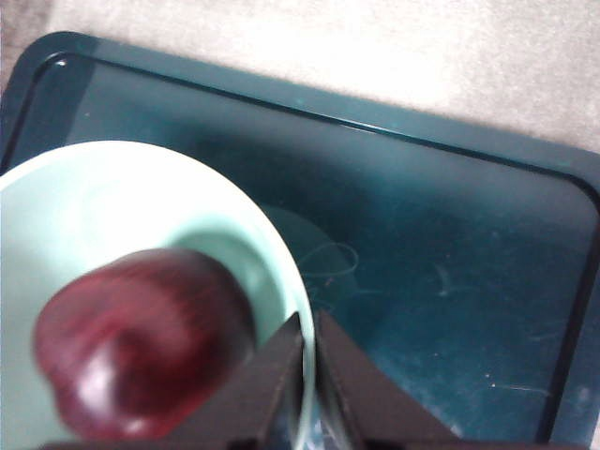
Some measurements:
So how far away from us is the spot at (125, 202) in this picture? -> 0.14 m
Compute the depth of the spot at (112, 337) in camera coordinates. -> 0.11 m
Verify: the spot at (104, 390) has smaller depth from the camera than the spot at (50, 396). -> yes
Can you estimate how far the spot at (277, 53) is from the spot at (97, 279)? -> 0.12 m
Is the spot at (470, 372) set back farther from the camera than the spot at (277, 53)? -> no
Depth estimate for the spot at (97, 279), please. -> 0.12 m
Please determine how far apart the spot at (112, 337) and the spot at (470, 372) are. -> 0.11 m
